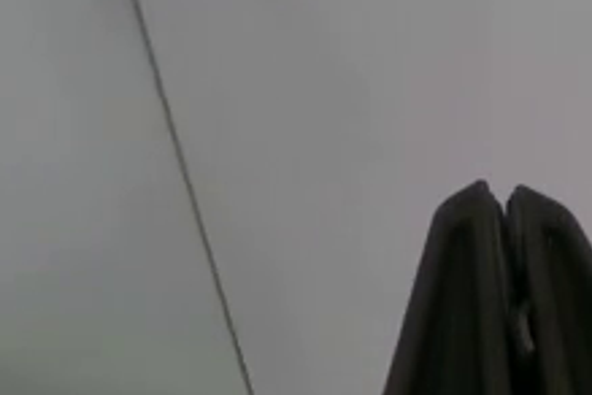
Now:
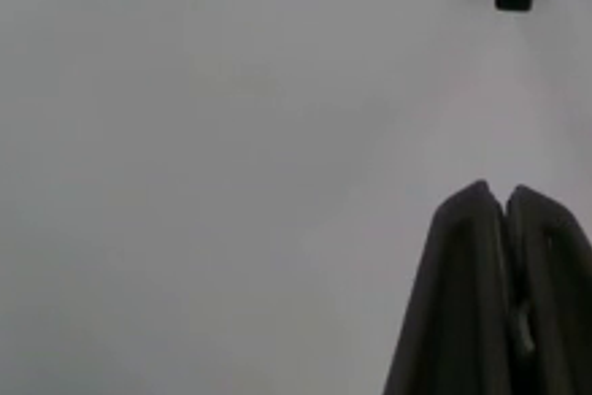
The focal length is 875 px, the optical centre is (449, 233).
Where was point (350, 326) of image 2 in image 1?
[1, 144]
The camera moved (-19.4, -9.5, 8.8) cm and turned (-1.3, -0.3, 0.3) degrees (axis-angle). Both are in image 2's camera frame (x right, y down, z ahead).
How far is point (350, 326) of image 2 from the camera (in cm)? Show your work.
In image 1: (1, 144)
Lens distortion: small
Without the rotation = (1, 144) rotated by (1.3, 0.3, -0.3) degrees = (5, 126)
Shift in x = 5 - 350 = -345 px
Pixels from centre = 5 - 449 = -444 px
Depth = (focal length * move right - pixels from centre * move ahead) / shift = (875 * (-19.4) - (-444) * 8.8) / (-345) = (-16975 - (-3907.2)) / (-345) = -13067.8 / (-345) = 37.9 cm
